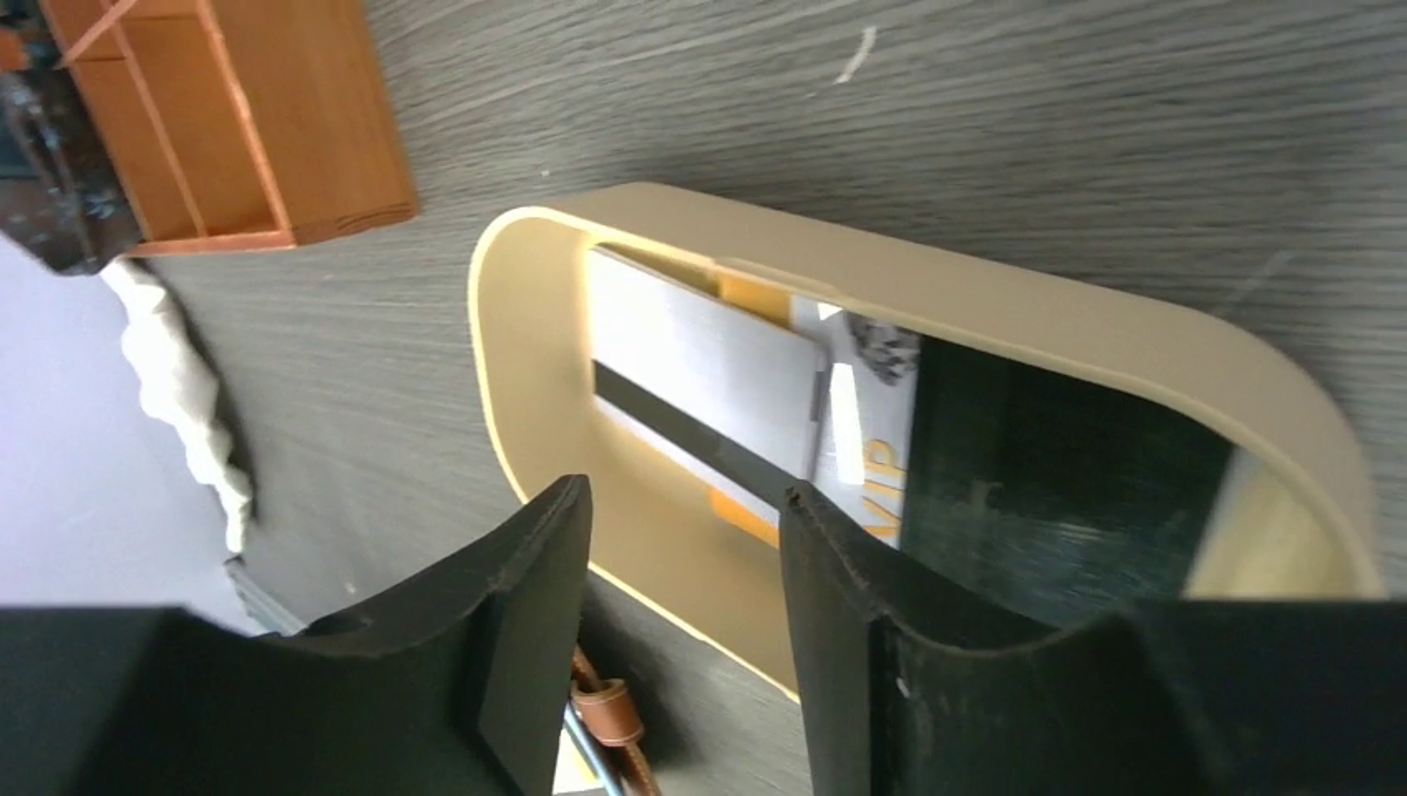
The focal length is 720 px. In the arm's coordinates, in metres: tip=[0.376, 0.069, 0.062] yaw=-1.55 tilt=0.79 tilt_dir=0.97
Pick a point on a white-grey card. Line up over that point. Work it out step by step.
White-grey card: at (735, 368)
Going straight down, the gripper lands at: (772, 433)
Offset right in the image ≈ -0.012 m
Offset up in the image ≈ 0.014 m
Image right, in the arm's axes = (cos(yaw), sin(yaw)) = (cos(-1.55), sin(-1.55)) = (0.021, -1.000)
Image up, in the arm's axes = (-sin(yaw), cos(yaw)) = (1.000, 0.021)
Move = offset right × image right + offset up × image up = -0.012 × (0.021, -1.000) + 0.014 × (1.000, 0.021) = (0.014, 0.012) m
Goal = tip + move = (0.376, 0.069) + (0.014, 0.012) = (0.390, 0.081) m
Length of the move = √(0.014² + 0.012²) = 0.018 m
Lined up to begin with (within 0.02 m)? 0.018 < 0.02, so yes
